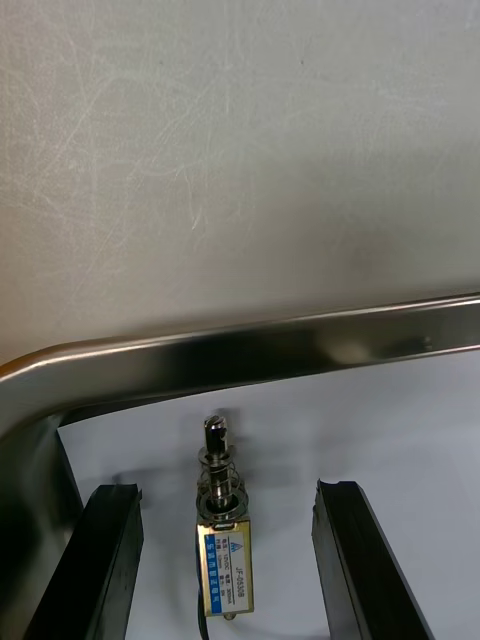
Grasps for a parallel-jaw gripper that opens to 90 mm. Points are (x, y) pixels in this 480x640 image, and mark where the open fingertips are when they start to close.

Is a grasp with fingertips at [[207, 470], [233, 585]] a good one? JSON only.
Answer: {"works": false, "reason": "finger_hits_object"}

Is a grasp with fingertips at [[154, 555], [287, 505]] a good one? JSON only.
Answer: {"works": true}

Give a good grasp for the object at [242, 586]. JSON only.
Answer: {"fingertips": [[151, 510], [284, 492]]}

